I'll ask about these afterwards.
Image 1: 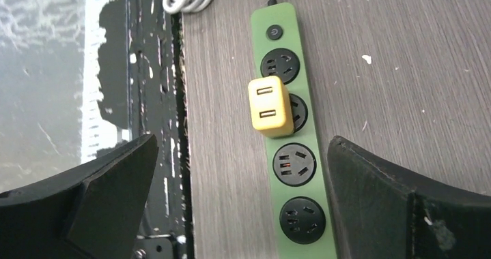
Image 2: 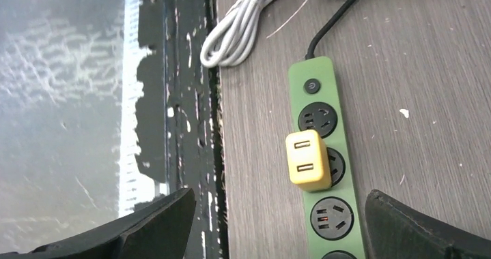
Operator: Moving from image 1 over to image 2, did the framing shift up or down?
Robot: up
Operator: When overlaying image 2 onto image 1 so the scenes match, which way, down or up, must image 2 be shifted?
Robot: up
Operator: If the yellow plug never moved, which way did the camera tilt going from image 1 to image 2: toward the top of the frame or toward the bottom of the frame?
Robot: toward the top of the frame
